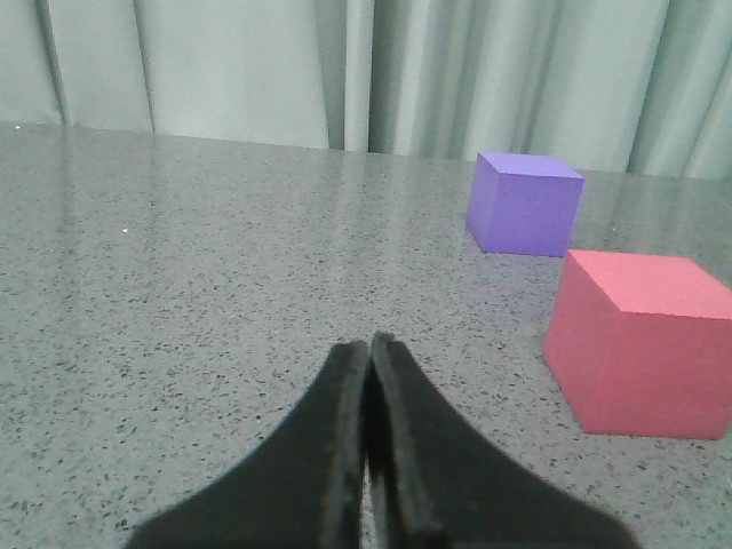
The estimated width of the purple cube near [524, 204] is 3.1 in.
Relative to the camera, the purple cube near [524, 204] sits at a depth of 15.4 in.
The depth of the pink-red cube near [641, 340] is 8.6 in.
